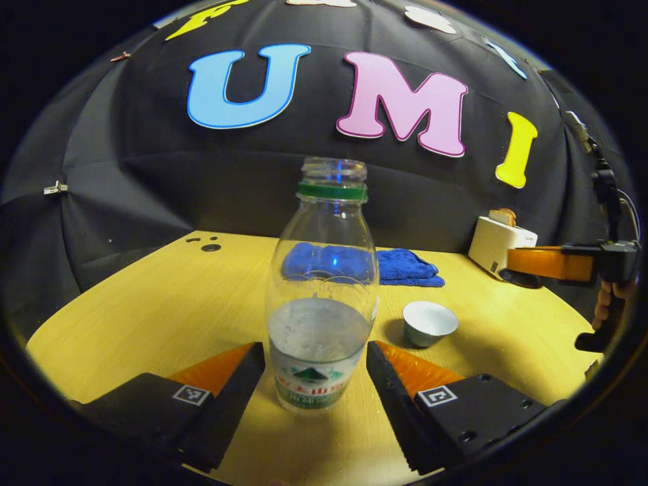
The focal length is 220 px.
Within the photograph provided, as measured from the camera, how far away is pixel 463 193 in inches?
20.60

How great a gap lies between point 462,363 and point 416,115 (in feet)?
1.925

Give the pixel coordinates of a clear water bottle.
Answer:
[318, 290]

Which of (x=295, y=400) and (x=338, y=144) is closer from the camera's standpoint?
(x=295, y=400)

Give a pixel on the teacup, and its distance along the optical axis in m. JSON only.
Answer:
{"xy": [430, 322], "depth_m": 0.266}

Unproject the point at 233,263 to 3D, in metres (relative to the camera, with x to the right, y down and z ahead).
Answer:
(-0.193, 0.050, 0.429)

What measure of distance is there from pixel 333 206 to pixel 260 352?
132 mm

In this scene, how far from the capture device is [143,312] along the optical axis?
229mm

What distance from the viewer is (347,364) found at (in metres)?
0.112

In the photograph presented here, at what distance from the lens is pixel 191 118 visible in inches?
15.22

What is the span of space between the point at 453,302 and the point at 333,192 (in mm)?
429

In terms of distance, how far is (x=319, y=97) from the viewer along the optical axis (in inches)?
15.42

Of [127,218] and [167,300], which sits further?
[127,218]

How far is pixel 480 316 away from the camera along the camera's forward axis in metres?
0.334

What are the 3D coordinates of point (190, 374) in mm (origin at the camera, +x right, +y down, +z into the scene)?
(-74, 84, 82)

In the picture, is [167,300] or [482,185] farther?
[482,185]

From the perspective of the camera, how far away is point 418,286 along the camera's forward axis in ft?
1.392

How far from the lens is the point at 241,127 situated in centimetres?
41.9

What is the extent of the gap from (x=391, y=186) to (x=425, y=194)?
10.7 centimetres
